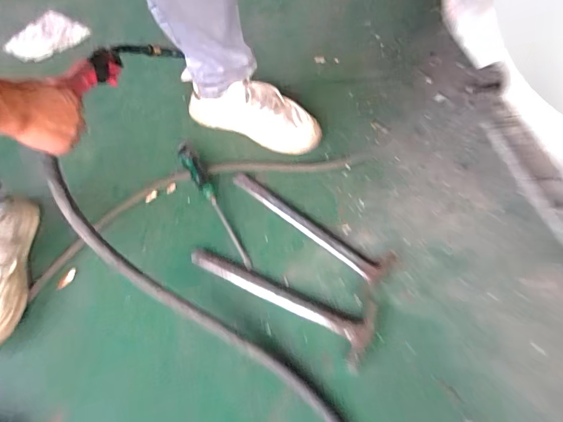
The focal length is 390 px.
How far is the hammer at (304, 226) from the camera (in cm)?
65.7
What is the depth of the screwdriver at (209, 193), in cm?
65.9
